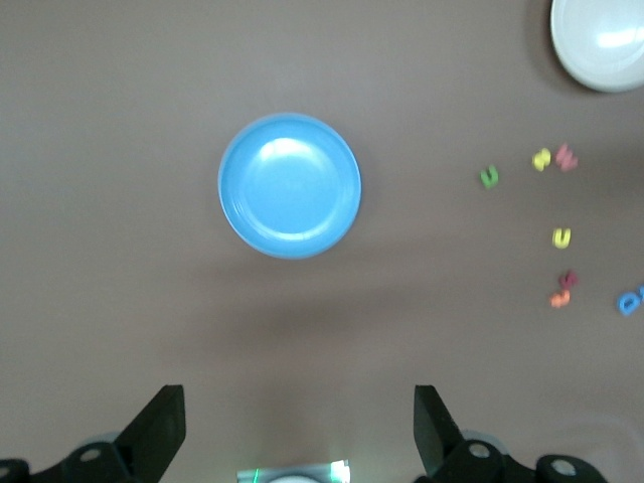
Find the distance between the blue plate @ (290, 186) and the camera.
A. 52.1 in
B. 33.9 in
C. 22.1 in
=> C.
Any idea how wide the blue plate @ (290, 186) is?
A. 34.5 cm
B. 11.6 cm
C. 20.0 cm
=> C.
